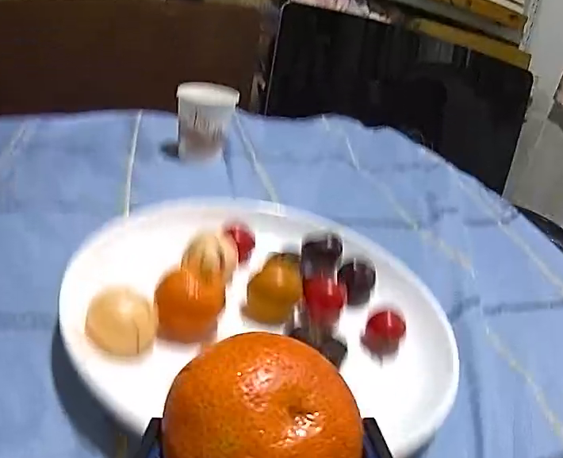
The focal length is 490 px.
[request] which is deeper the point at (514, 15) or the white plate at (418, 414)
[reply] point at (514, 15)
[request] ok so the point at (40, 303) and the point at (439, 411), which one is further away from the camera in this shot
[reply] point at (40, 303)
